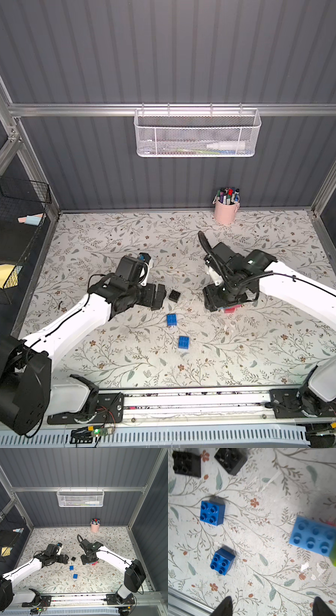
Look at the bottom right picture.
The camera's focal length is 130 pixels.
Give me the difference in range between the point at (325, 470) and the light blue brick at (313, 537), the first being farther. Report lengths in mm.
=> 28
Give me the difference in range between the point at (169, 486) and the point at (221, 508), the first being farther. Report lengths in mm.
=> 36
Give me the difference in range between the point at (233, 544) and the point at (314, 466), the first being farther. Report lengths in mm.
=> 76
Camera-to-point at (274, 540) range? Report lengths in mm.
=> 212
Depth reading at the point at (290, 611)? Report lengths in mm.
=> 235
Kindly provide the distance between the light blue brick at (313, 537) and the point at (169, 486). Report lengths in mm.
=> 258
